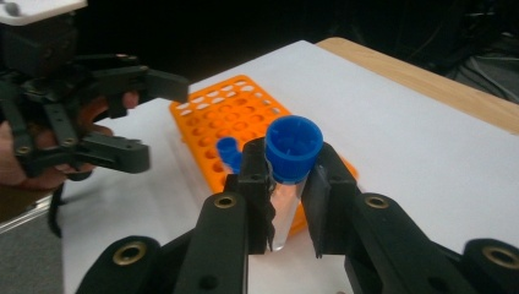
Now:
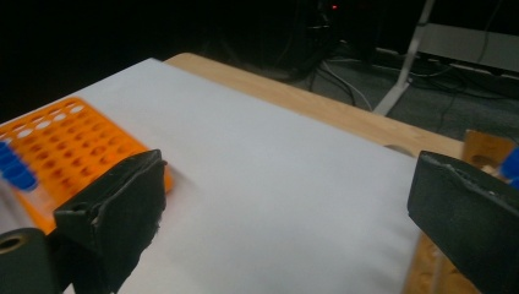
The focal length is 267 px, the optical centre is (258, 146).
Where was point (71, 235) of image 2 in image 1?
on the gripper
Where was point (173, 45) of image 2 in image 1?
[300, 27]
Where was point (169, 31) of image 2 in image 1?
[300, 12]
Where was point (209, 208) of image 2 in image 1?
hidden
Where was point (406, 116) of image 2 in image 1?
out of view
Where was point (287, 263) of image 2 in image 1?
out of view
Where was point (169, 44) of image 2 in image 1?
[297, 26]
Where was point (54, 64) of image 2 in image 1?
[199, 38]
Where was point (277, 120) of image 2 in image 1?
[474, 135]
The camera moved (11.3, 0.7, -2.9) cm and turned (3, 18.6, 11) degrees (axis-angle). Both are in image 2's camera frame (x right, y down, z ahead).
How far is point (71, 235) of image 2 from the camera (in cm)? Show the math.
In image 1: it moves with the camera, so can't triangulate
Depth by eye ≈ 5.7 cm
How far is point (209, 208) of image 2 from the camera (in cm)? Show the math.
In image 1: hidden, so can't triangulate
Depth by eye ≈ 30.4 cm
